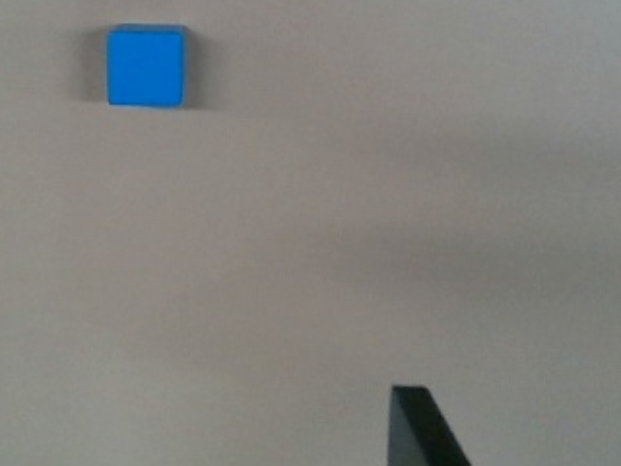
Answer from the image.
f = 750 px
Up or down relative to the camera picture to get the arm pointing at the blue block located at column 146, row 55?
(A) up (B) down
A
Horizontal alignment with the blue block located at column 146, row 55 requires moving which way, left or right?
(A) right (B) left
B
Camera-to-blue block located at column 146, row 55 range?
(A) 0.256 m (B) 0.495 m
B
